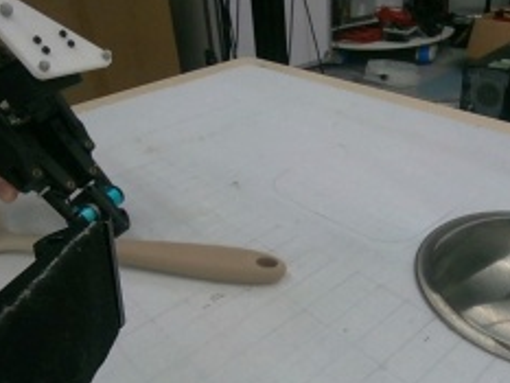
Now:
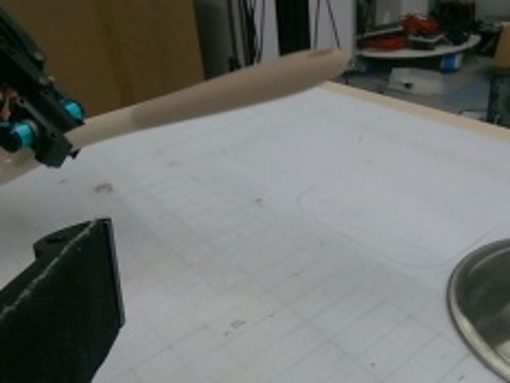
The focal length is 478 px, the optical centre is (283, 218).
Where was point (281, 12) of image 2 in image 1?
[256, 3]
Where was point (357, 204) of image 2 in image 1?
[331, 185]
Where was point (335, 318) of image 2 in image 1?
[310, 289]
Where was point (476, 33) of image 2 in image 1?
[449, 25]
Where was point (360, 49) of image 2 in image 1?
[335, 41]
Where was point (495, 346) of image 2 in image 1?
[460, 311]
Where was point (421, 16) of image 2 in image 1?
[395, 8]
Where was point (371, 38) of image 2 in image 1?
[346, 30]
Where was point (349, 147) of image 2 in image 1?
[323, 132]
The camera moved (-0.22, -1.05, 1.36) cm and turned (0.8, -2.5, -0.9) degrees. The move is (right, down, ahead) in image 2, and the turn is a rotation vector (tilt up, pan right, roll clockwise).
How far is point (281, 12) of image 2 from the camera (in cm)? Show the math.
Match in image 1: (256, 3)
Lens distortion: small
Without the rotation = (256, 3) rotated by (-0.8, 2.5, 0.9) degrees = (280, 11)
Shift in x = 280 - 281 = -1 px, too small to triangulate
Estimated depth ~ 146.9 cm
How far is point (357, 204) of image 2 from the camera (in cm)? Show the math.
Match in image 1: (331, 185)
Lens distortion: small
Without the rotation = (331, 185) rotated by (-0.8, 2.5, 0.9) degrees = (353, 192)
Shift in y = 192 - 204 = -12 px
Pixels from centre = 192 - 218 = -26 px
Depth = (focal length * move down - pixels from centre * move ahead) / shift = (478 * (-1.05) - (-26) * 1.36) / (-12) = (-501.9 - (-35.36)) / (-12) = -466.54 / (-12) = 38.9 cm
